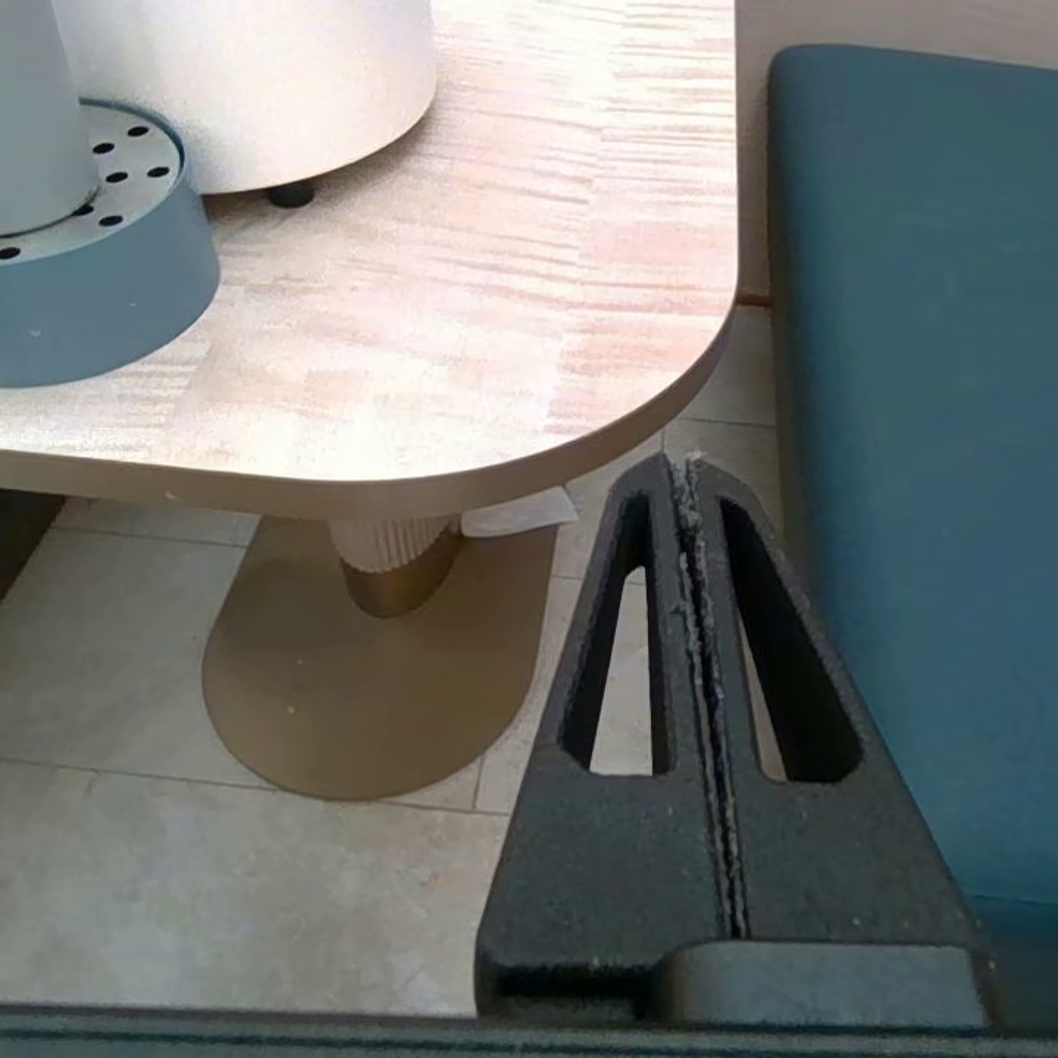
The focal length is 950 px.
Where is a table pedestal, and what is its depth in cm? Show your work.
Pixel: (373, 641)
Edge pixels: (208, 642), (532, 671)
Span in the image = √((532 − 208)² + (671 − 642)²) = 325 px
Real span ≈ 38.3 cm
Distance from the camera = focal length × real span / span in the image = 950 × 38.3 / 325 = 112.0 cm
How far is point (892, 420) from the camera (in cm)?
76.2
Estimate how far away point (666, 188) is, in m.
0.447
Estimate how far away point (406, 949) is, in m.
0.899
